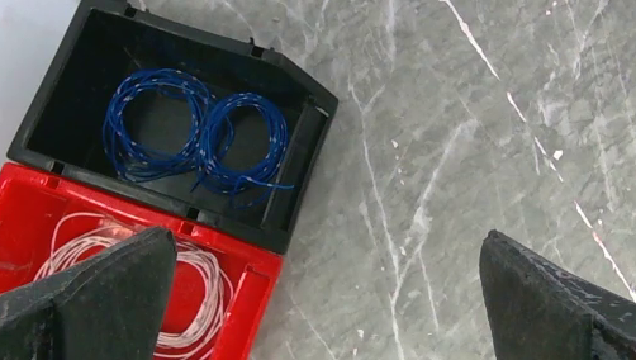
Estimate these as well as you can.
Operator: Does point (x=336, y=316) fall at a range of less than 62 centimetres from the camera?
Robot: Yep
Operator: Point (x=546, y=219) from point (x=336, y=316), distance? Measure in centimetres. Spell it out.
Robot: Eighteen centimetres
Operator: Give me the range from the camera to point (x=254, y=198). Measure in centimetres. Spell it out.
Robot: Forty-one centimetres
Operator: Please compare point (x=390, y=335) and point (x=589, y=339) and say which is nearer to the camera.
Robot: Point (x=589, y=339)
